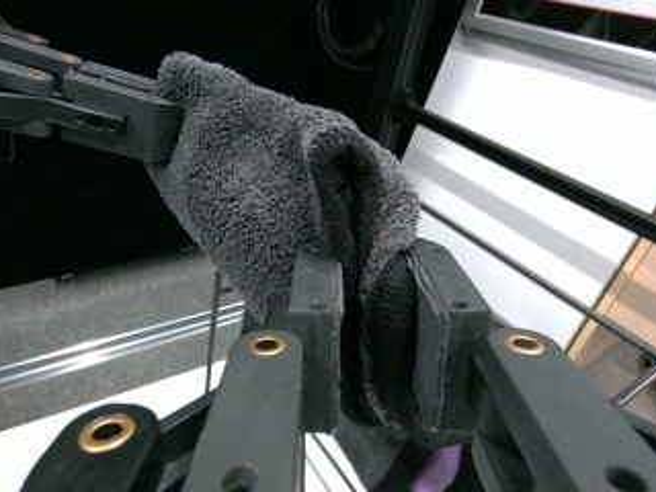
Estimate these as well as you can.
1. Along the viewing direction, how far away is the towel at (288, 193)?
About 127 mm from the camera.
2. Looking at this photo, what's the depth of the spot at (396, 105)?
The spot at (396, 105) sits about 1298 mm away.
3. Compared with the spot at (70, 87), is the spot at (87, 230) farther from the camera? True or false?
True.
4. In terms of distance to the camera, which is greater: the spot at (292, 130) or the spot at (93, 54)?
My answer is the spot at (93, 54).
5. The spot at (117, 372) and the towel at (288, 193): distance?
roughly 1337 mm
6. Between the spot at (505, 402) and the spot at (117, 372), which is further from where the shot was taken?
The spot at (117, 372), by depth.
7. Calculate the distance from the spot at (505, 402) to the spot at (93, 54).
About 1161 mm.
